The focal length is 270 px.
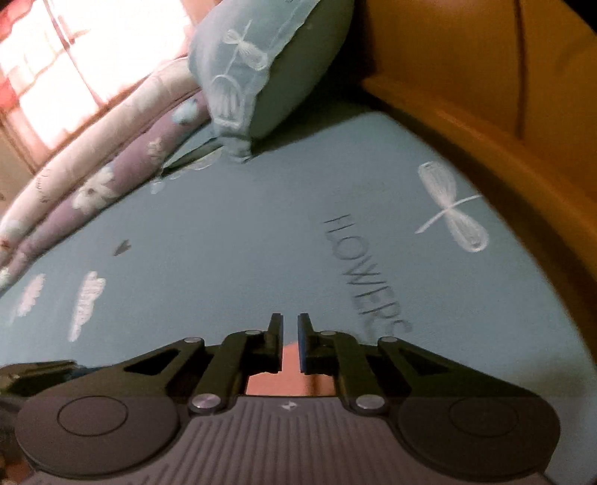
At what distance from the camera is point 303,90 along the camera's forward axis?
1.192 feet

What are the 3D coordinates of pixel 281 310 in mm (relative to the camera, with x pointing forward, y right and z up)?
(214, -6, -42)

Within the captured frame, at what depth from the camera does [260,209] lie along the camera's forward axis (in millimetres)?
310

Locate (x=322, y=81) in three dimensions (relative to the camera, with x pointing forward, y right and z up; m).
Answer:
(0.425, 0.059, 0.311)

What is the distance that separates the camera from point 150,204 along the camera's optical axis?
0.453 metres

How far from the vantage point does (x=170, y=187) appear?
0.466 meters

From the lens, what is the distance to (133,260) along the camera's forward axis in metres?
0.350

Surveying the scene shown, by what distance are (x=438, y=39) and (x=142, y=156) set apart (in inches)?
22.59

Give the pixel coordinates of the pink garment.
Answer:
(287, 373)

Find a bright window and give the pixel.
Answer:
(93, 49)

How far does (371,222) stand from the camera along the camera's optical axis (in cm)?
23.9

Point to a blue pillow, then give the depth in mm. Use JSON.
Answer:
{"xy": [269, 63], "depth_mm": 305}

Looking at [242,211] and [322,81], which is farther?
[322,81]

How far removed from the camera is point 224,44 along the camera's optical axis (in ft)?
1.058

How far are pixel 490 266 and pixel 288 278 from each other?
0.163m

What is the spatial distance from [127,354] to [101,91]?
6.881 ft

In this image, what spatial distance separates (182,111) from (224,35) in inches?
8.24

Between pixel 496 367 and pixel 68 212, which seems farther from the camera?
pixel 68 212

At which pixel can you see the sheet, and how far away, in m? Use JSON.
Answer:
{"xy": [224, 243], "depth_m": 0.295}

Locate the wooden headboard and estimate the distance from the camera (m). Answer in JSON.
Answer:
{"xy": [485, 93], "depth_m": 0.153}

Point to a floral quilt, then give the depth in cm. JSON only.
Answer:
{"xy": [93, 179], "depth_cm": 53.5}

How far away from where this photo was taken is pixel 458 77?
17.5 cm

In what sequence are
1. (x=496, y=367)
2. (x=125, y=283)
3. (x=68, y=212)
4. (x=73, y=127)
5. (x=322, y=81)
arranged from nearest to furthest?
1. (x=496, y=367)
2. (x=125, y=283)
3. (x=322, y=81)
4. (x=68, y=212)
5. (x=73, y=127)
